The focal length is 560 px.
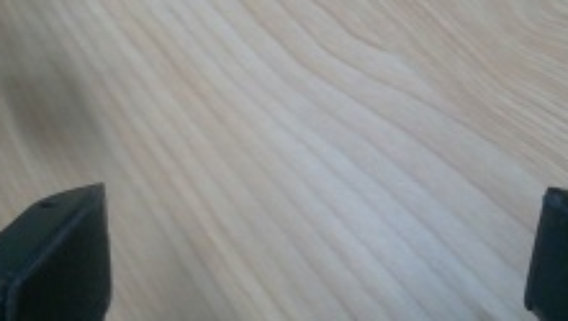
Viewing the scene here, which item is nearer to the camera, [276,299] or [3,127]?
[276,299]

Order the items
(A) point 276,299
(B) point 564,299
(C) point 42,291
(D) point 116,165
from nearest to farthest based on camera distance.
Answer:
(C) point 42,291 < (B) point 564,299 < (A) point 276,299 < (D) point 116,165

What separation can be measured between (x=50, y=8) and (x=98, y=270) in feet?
0.458

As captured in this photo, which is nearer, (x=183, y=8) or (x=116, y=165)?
(x=116, y=165)

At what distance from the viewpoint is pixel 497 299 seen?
4.51 inches

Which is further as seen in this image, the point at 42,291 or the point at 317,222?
the point at 317,222

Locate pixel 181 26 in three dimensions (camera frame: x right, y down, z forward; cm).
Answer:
(-3.2, -4.1, 17.6)

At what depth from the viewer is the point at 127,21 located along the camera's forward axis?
180 mm

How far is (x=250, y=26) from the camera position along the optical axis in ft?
0.568

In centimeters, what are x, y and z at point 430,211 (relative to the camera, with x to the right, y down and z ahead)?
(3.3, 1.2, 12.9)

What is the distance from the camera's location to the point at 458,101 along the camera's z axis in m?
0.148

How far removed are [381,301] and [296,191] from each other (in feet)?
0.111

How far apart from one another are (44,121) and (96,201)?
91 mm

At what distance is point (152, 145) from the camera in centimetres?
14.8

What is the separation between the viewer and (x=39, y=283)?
6.0cm

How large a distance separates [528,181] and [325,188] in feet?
0.154

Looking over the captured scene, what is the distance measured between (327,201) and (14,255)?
8.3 cm

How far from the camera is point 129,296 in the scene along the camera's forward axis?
121 millimetres

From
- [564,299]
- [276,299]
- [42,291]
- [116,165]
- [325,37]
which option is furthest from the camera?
[325,37]

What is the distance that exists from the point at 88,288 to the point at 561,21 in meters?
0.148

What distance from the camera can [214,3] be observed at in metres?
0.182

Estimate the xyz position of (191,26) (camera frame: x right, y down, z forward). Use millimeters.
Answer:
(-29, -41, 176)

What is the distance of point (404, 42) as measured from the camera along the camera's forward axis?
16.3cm
